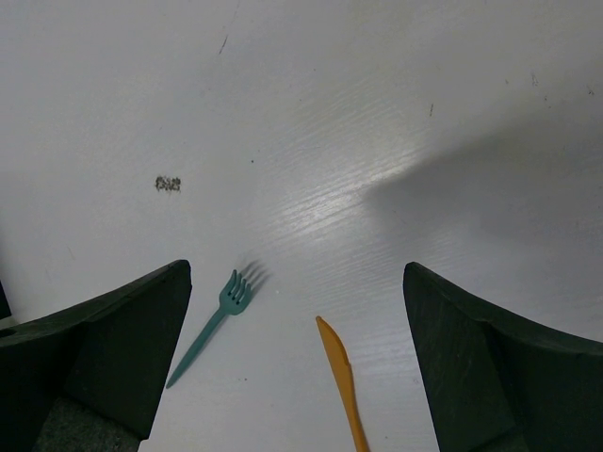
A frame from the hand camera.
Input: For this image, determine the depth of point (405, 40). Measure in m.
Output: I'd estimate 0.189 meters.
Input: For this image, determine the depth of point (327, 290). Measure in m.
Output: I'd estimate 0.244 meters.
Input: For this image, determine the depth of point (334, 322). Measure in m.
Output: I'd estimate 0.246 meters.
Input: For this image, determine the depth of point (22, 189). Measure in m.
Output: I'd estimate 0.402 meters.
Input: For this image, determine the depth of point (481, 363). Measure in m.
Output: I'd estimate 0.081 meters.
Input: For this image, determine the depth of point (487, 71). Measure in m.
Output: I'd estimate 0.175 meters.
